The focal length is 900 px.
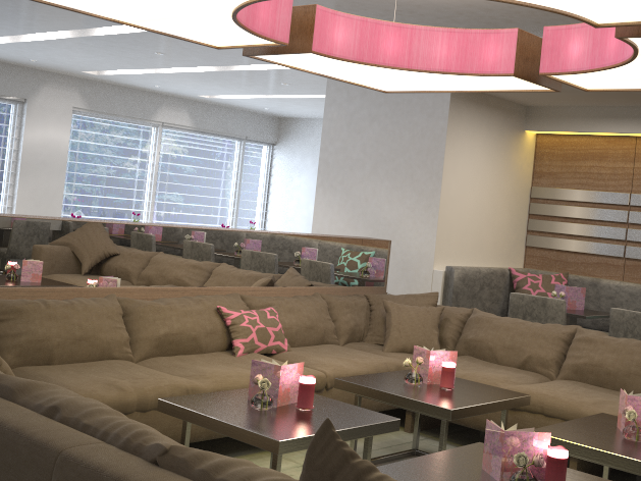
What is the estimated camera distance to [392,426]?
3.48 m

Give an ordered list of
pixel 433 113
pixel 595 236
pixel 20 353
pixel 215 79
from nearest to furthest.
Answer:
pixel 20 353, pixel 433 113, pixel 595 236, pixel 215 79

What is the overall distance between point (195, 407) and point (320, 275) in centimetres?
237

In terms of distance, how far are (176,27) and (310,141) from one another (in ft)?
32.4

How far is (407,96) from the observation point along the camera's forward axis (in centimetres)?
679

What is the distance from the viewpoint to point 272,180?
14.3 meters

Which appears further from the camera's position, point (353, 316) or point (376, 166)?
point (376, 166)

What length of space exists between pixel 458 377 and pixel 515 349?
489 mm

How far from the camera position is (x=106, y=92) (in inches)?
468

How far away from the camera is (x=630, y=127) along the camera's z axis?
22.0ft

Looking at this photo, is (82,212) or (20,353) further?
(82,212)

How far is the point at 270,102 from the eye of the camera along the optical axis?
39.7 ft

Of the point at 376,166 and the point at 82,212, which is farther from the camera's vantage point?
the point at 82,212

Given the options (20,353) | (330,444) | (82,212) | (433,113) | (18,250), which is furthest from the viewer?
(82,212)

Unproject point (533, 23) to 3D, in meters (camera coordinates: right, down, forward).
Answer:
(1.37, -1.39, 5.68)

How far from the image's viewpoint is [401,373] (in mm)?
4494

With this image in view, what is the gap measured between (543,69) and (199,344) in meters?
2.12

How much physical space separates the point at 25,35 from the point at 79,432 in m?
7.56

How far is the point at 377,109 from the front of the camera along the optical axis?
698 cm

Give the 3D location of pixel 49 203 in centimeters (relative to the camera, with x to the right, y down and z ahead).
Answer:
(-340, -47, 1146)

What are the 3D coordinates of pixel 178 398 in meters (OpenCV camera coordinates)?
(-0.54, 0.60, 3.50)

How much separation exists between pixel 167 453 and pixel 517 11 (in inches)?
166

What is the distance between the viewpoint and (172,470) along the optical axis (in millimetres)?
1911
